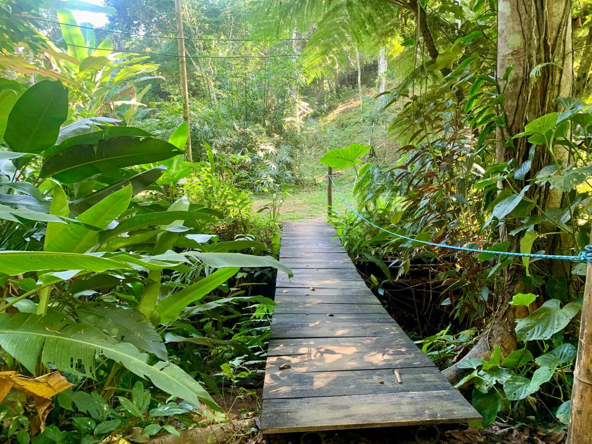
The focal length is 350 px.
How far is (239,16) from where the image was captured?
1012 centimetres

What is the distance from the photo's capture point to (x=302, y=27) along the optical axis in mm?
2510

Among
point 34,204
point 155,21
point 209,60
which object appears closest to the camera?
point 34,204

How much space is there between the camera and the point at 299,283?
8.67ft

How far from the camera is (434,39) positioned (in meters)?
2.40

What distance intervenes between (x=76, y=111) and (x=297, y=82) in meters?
5.83

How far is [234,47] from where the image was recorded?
9.30 meters

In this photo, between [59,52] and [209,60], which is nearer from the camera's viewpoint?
[59,52]

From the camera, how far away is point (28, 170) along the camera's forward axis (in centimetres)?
200

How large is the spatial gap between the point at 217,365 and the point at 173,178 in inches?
63.1

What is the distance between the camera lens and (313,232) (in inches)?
171

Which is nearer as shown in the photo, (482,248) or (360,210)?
(482,248)

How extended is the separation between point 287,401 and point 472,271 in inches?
43.3

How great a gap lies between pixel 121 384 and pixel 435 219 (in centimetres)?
179

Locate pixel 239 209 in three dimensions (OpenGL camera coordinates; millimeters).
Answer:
(-620, 134, -3809)

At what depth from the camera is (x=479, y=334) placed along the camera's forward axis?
1.97 m

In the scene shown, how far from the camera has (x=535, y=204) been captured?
125 cm

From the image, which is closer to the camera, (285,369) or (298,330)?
(285,369)

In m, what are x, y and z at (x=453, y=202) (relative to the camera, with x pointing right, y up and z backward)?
(0.95, 0.12, -2.12)

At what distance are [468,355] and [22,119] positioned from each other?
2175mm

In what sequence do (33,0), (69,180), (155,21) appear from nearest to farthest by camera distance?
(69,180), (33,0), (155,21)

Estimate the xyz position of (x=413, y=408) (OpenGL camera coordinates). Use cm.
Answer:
(40, -64, -119)

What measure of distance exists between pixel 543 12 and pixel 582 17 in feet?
1.59
